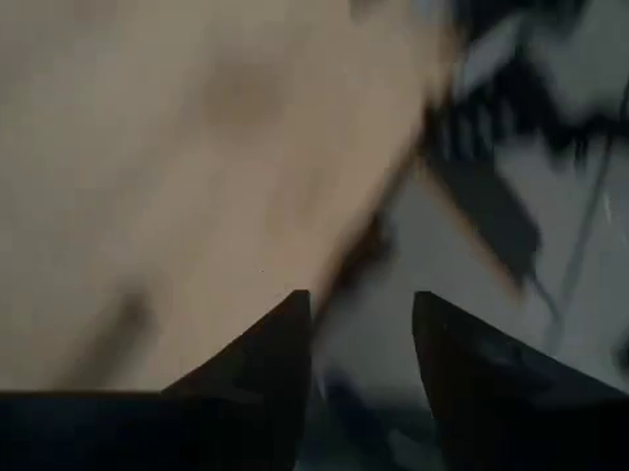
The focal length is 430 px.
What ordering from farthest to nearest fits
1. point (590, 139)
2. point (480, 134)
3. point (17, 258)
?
point (480, 134)
point (590, 139)
point (17, 258)

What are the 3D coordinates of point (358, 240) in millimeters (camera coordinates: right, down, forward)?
(51, 5, 486)

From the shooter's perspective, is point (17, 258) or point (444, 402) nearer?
point (444, 402)

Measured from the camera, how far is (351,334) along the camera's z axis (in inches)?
18.16

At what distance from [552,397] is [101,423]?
0.178 ft

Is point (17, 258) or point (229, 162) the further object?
point (229, 162)

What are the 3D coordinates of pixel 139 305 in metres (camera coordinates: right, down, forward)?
(-0.144, 0.058, 0.353)

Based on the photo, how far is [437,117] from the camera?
0.587m

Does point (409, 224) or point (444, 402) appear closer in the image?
point (444, 402)

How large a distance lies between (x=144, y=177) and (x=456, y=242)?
1.737 m

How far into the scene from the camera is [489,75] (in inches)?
26.73

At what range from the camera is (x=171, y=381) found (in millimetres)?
361

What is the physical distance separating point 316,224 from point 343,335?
12.4 cm

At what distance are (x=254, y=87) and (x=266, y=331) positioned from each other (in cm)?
39.3

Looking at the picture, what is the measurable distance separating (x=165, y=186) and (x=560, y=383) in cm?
36.0

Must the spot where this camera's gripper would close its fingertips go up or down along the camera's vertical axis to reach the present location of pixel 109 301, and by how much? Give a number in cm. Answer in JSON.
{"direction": "down", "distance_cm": 3.3}

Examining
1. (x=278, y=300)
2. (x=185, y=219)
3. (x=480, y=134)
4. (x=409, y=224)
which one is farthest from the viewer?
(x=409, y=224)

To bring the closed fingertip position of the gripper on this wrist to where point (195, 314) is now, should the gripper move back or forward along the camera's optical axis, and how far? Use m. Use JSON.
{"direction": "forward", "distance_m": 0.270}

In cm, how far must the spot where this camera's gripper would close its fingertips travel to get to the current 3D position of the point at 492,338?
3.8

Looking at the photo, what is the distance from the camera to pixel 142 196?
1.186 ft

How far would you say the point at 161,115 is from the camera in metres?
0.377

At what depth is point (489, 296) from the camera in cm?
202.3

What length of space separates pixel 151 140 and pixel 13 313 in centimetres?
16.8

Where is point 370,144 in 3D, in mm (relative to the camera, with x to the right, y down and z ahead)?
(68, -110, 511)

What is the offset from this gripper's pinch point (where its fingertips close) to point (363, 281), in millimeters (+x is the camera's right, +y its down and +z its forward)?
(42, 33, 371)

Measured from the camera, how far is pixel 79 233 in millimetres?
333

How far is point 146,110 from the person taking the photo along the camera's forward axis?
0.370 metres
